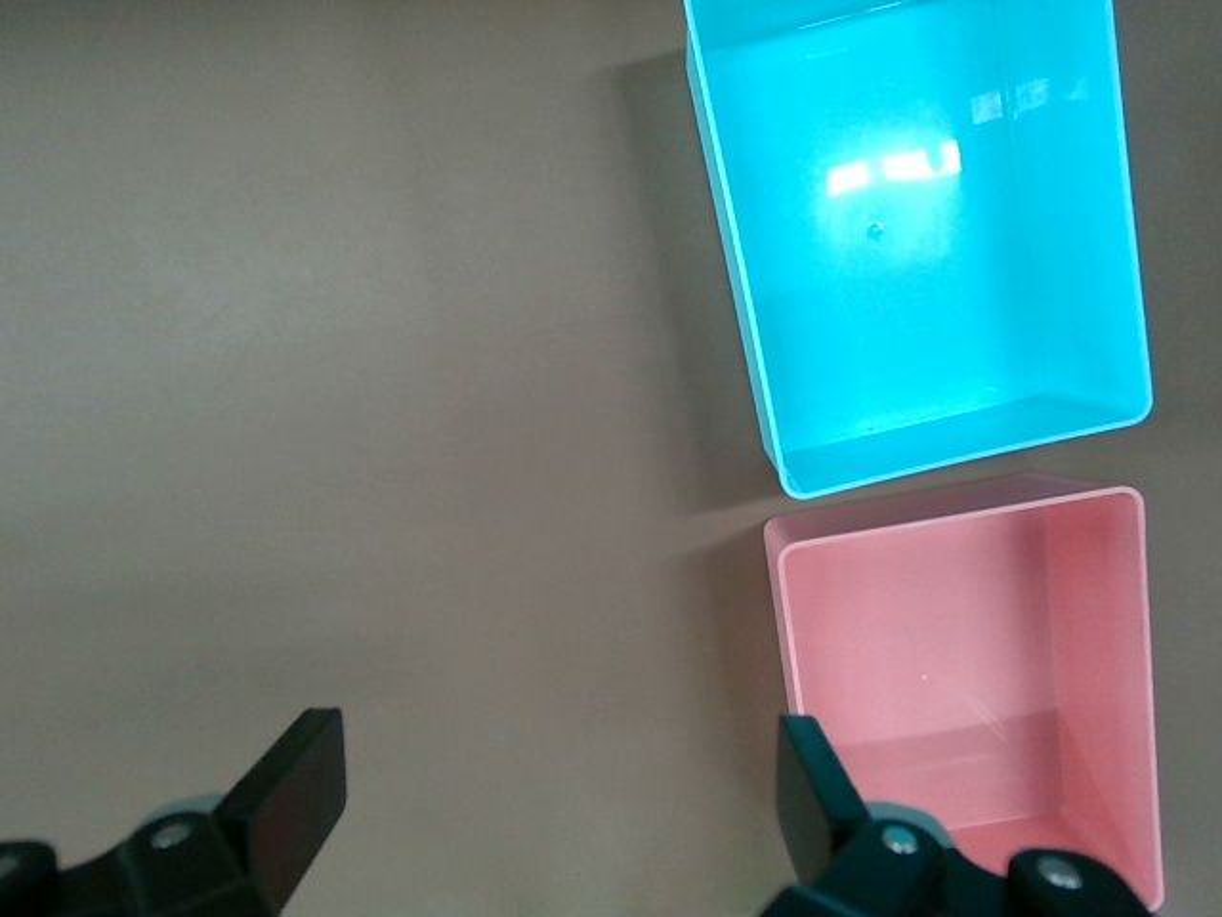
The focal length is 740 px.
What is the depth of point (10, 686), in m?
0.602
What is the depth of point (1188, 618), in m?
0.590
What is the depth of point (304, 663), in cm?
59.8
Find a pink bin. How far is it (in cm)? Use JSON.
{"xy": [965, 625], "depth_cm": 59.4}
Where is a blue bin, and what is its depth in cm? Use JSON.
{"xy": [919, 161], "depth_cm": 53.4}
